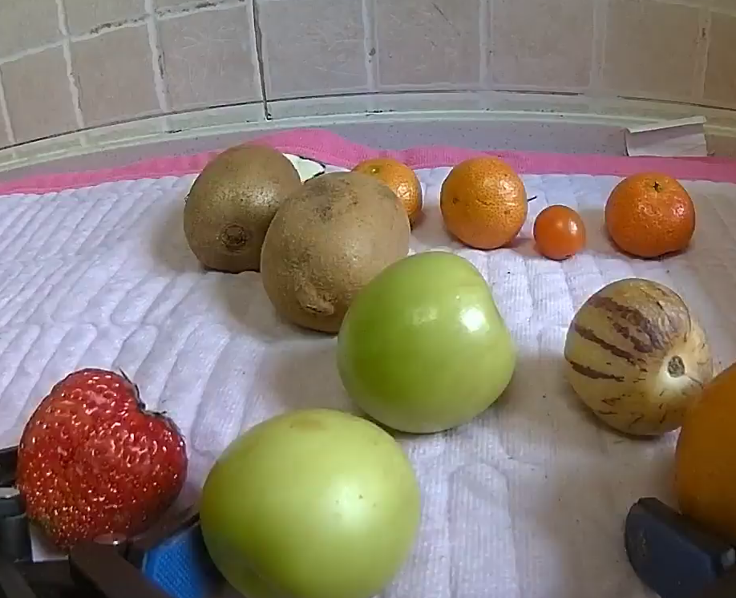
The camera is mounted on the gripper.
Input: Give me the range from the camera to the spot at pixel x=593, y=443. Measure in cm.
Output: Estimated at 15.3 centimetres.
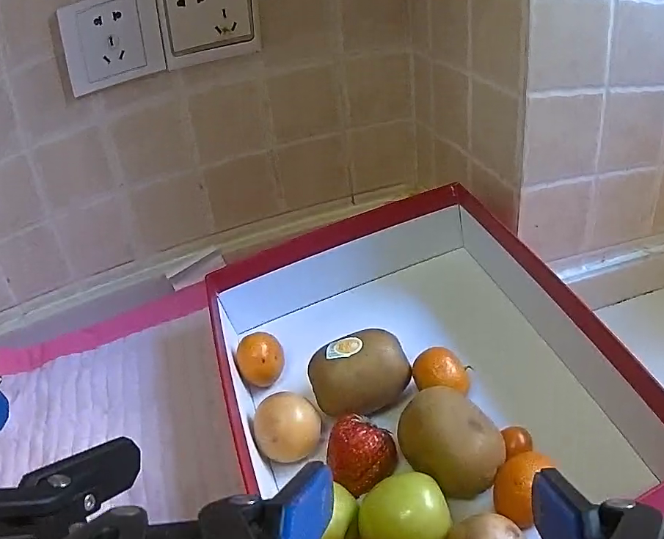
Input: Give me the range from the camera to the spot at pixel x=183, y=130. Measure in cm.
Output: Estimated at 47.8 centimetres.
